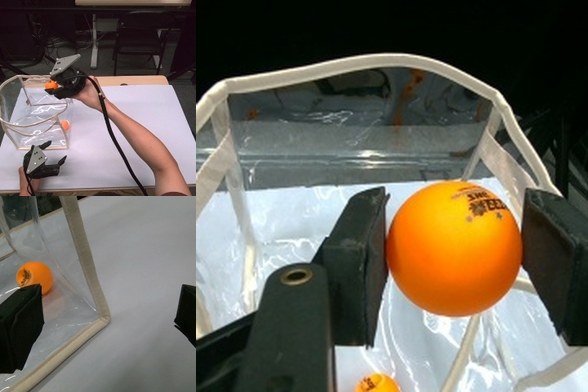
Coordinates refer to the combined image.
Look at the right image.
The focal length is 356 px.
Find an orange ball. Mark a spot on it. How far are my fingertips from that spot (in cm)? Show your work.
Where the fingertips would meet: at (453, 216), depth ≈ 11.2 cm
Orange ball: at (454, 247), depth ≈ 7.7 cm
Forward = object depth − fingertip depth = 7.7 − 11.2 = -3.5 cm
Right of the fingertips ≈ -0.2 cm
Down from the fingertips ≈ 0.5 cm
Total distance = √(forward² + right² + down²) = √((-3.5)² + (-0.2)² + 0.5²) = 3.5 cm
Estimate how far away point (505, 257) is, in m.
0.08
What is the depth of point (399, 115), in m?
0.34
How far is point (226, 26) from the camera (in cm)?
105.0
